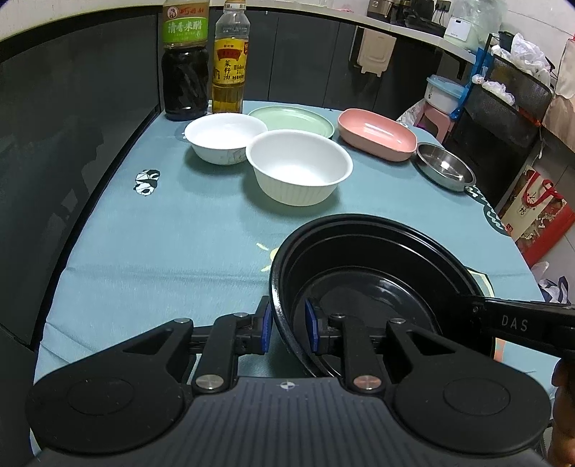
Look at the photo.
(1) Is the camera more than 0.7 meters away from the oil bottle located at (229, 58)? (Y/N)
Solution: N.
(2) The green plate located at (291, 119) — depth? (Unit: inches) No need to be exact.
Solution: 18 inches.
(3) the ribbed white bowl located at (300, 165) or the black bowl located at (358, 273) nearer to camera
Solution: The black bowl.
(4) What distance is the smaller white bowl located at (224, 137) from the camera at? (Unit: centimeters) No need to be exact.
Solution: 35 centimeters.
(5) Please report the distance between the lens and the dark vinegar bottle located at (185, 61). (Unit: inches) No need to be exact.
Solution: 13 inches.
